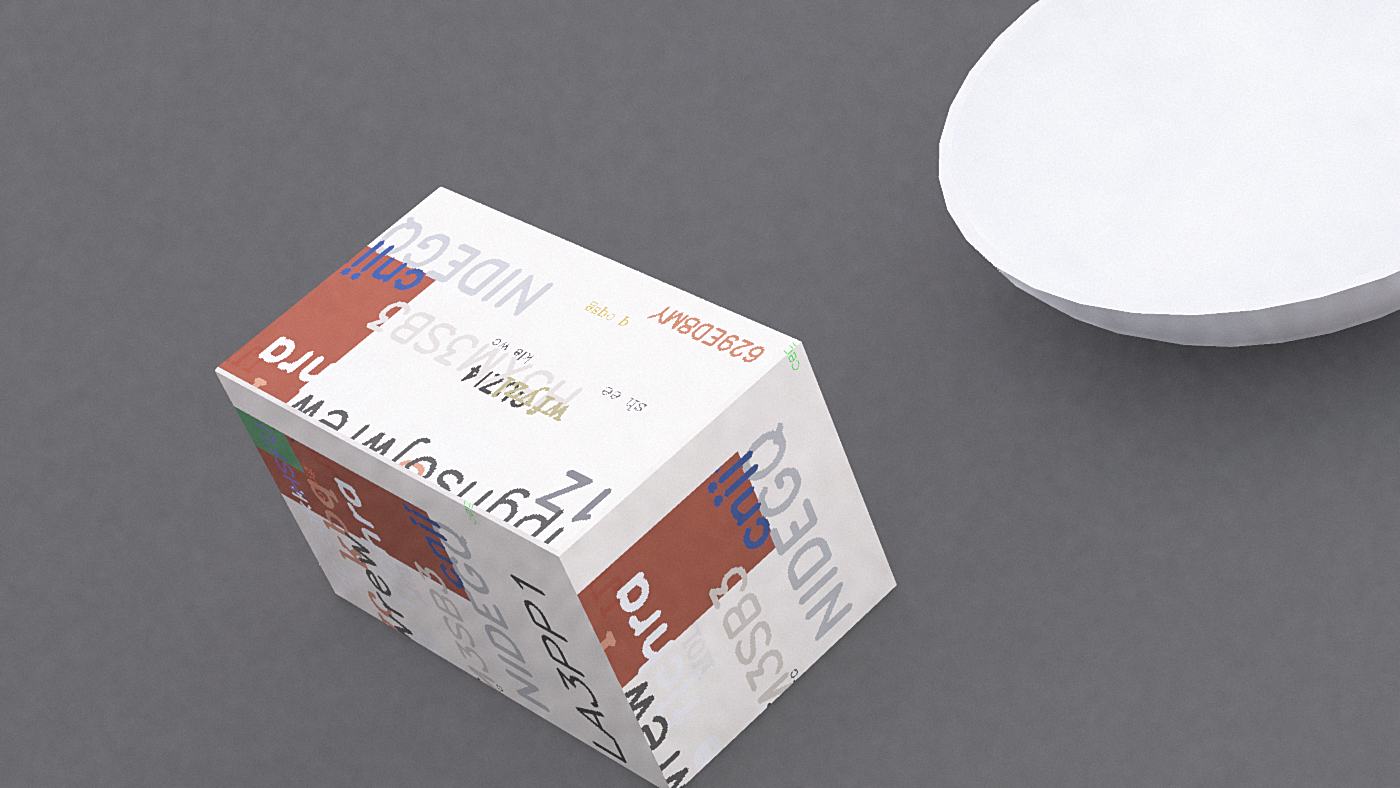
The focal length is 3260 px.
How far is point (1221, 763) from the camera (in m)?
0.642
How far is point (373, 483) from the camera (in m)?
0.695
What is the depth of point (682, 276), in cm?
82.1
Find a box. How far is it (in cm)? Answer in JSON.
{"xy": [565, 479], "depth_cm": 65.6}
